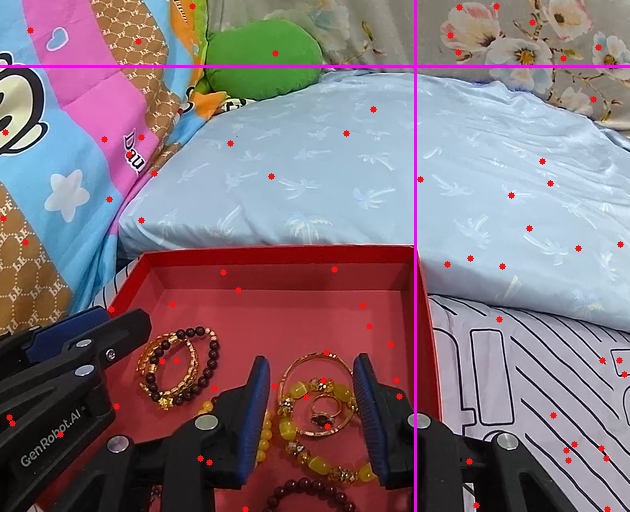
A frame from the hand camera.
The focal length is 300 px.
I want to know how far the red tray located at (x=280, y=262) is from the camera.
I'd say 9.5 inches.
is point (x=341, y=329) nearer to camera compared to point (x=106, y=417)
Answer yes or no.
No.
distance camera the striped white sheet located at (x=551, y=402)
Roughly 5.8 inches from the viewpoint.
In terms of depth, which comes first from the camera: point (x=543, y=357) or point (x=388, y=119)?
Pretty sure it's point (x=543, y=357).
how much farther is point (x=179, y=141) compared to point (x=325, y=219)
That's about 8.9 inches.
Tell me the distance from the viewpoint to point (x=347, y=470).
Roughly 5.5 inches.
